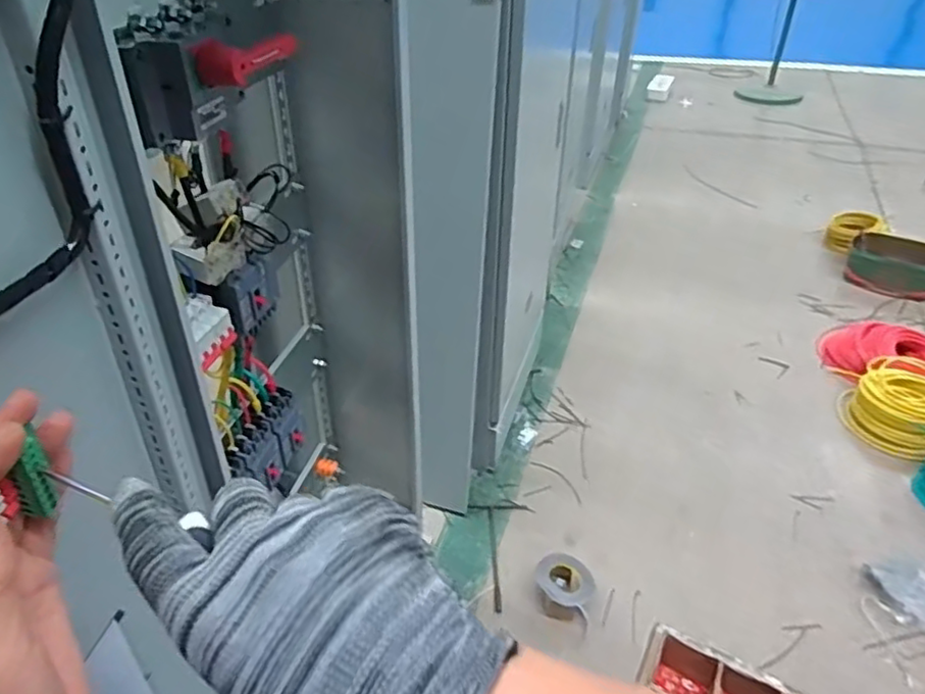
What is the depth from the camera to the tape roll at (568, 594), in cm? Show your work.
Edges: (565, 553), (565, 621)
Real size parallel to the image plane ≈ 15.5 cm
Apparent size = 621 − 553 = 68 px
Focal length ≈ 650 px
Distance = focal length × real size / apparent size = 650 × 15.5 / 68 = 148.2 cm
